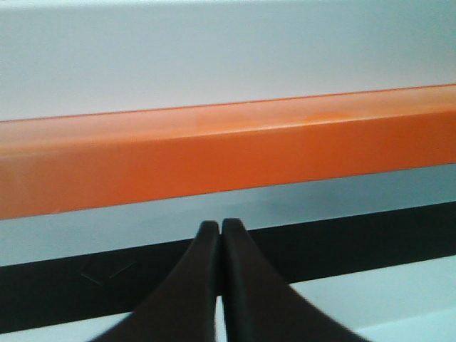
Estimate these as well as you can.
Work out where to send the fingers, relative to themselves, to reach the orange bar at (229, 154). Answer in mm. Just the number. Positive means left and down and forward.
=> -3, -29, 10
